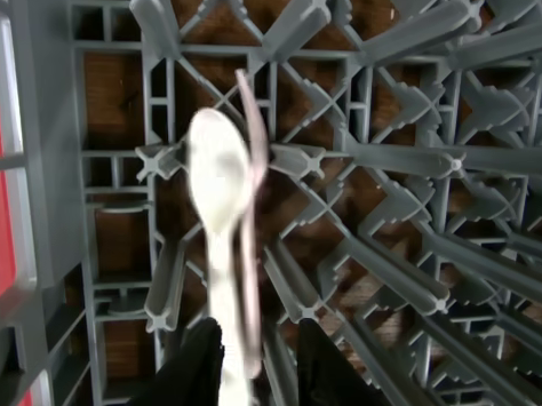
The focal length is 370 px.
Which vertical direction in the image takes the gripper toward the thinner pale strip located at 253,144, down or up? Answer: Up.
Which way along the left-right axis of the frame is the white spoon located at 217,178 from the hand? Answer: Left.
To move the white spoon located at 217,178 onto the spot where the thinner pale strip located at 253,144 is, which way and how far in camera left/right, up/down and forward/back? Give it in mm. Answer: 16 mm to the right, 16 mm up, 3 mm forward.
